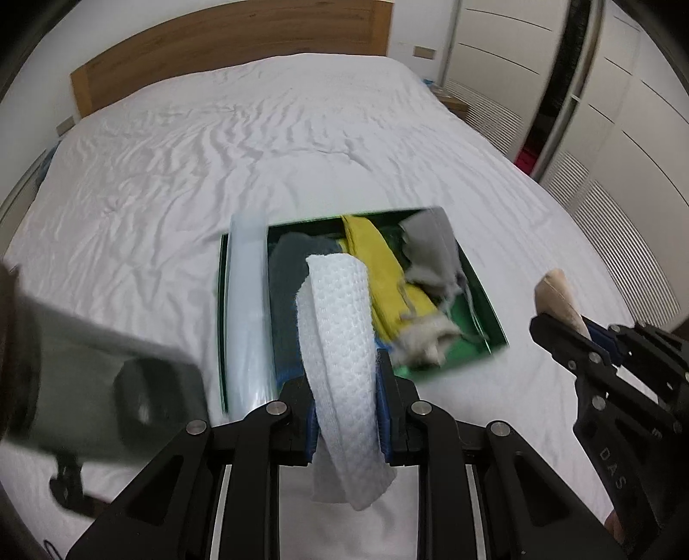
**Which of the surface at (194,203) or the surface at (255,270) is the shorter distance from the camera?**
the surface at (255,270)

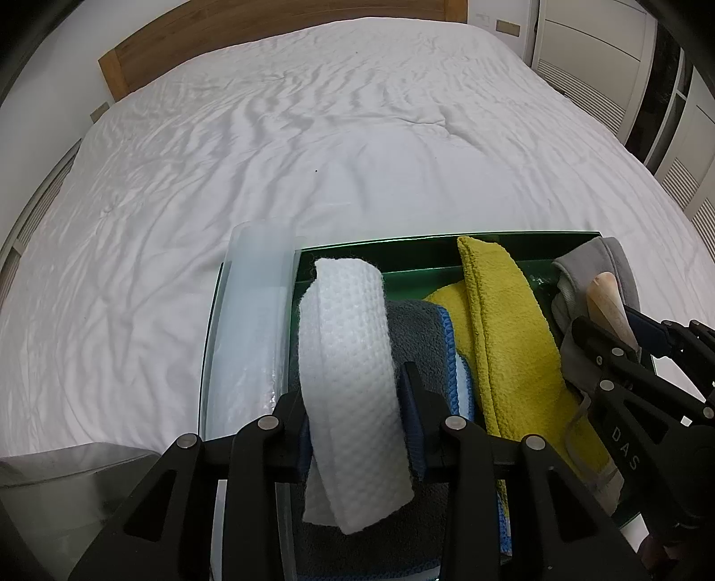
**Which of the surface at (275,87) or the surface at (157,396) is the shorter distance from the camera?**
the surface at (157,396)

